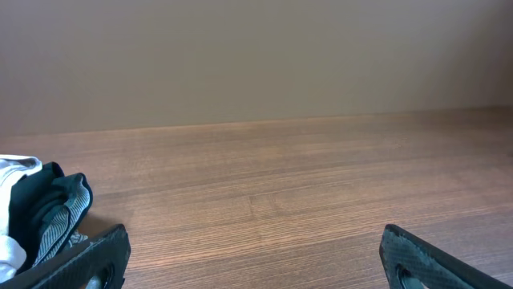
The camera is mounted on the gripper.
Looking at this photo directly, which side of the picture is the cloth near (52,196) on, left or right?
A) left B) right
Answer:
A) left
If the camera swivels sideways, in which direction, left or right, does the white garment near (18,165) get centred before it is lost?
A) left B) right
Answer:
A) left
If the hand sits mid-frame, which side of it, left or right, has more room to spare because of the cloth near (52,196)?
A) left B) right
Answer:
B) right
